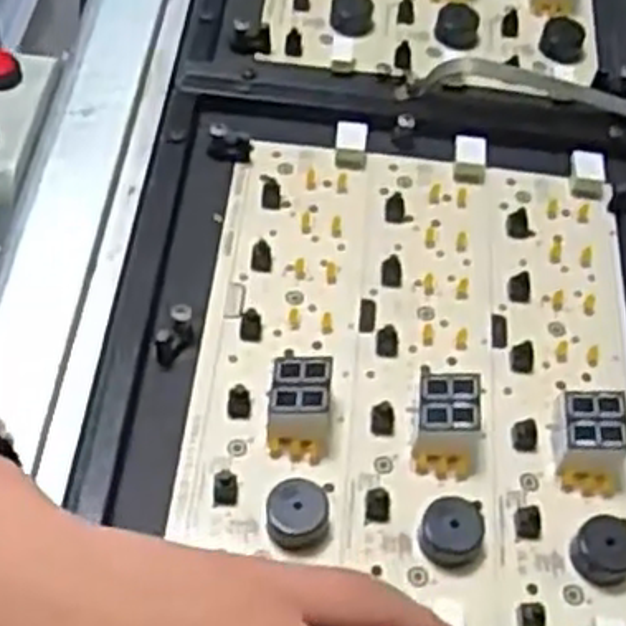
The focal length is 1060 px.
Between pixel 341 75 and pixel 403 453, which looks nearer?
pixel 403 453

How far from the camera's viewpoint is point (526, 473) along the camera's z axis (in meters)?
0.388

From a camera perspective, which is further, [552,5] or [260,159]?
[552,5]

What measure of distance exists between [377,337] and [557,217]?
0.110 m

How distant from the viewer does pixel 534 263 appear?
0.445 m

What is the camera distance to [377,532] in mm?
369

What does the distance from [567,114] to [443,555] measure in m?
0.227

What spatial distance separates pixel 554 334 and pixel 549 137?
107mm

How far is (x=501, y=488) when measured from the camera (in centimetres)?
38.4

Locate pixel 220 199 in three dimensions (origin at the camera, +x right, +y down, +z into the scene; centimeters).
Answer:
(-4.0, -4.9, 45.4)

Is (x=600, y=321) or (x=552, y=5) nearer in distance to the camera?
(x=600, y=321)

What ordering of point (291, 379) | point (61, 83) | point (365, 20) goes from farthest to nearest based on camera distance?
1. point (365, 20)
2. point (61, 83)
3. point (291, 379)

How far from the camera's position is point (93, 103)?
1.542ft

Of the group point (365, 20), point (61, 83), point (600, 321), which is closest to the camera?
point (600, 321)

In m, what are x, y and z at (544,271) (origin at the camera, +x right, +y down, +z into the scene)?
(0.097, -0.017, 0.443)

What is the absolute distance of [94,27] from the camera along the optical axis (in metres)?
0.503

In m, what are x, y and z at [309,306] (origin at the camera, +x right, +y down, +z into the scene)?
(-0.001, -0.003, 0.423)

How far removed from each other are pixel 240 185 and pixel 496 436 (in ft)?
0.511

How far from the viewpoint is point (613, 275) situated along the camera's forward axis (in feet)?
1.463

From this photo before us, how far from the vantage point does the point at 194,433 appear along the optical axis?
0.386 meters

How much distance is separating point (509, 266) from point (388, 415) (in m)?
0.096

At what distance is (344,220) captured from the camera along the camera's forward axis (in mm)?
450

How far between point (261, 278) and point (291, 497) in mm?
104
